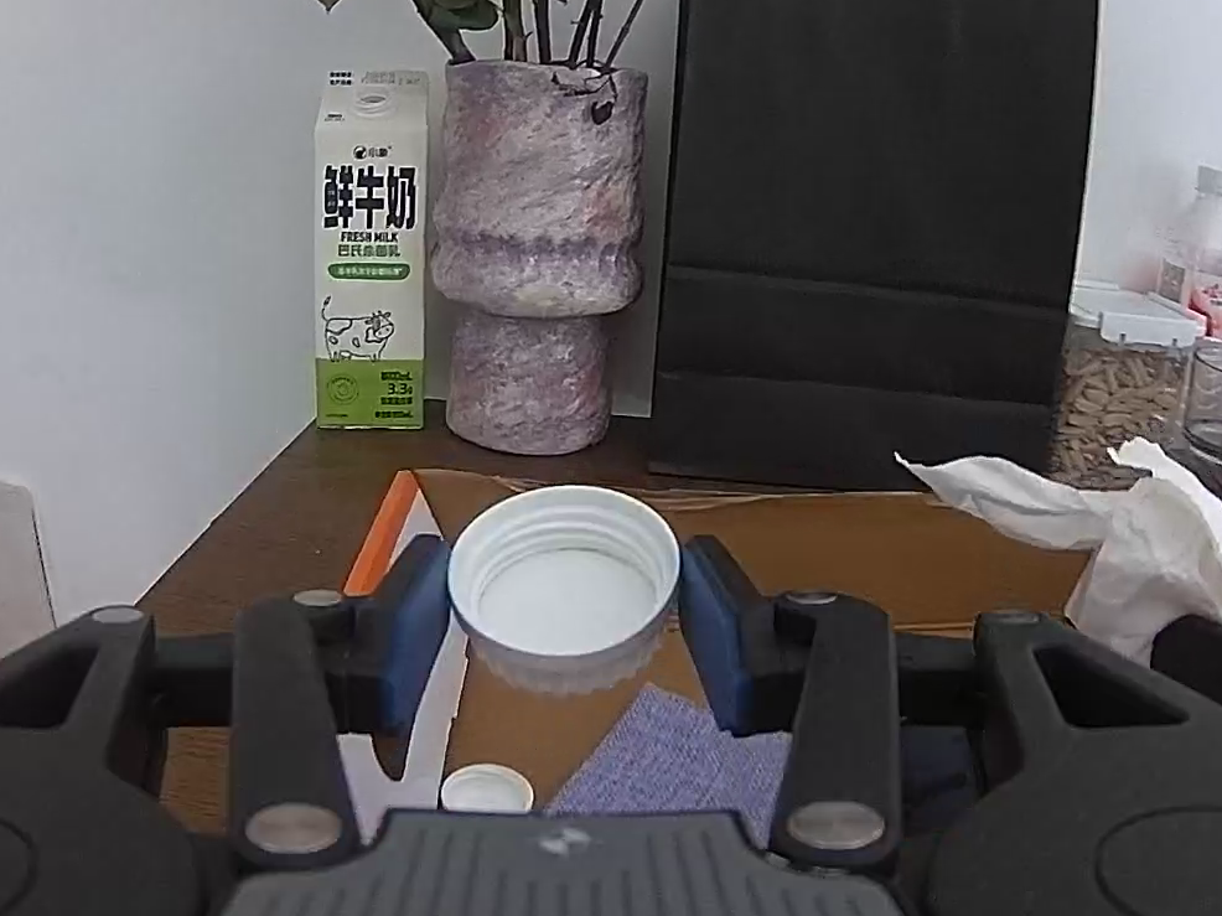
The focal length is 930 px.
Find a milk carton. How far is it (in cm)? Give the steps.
Pixel: (372, 135)
Endpoints: (369, 426), (372, 70)
Apparent span = sqrt((372 - 369)**2 + (426 - 70)**2) = 356 px
True span ~ 23.1 cm
Distance = focal length * true span / apparent span = 930 * 23.1 / 356 = 60.3 cm
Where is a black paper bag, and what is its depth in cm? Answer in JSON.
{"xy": [881, 129], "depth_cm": 51.0}
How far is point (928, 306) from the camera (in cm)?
52.4
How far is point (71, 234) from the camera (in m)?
0.703
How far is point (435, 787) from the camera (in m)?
0.276
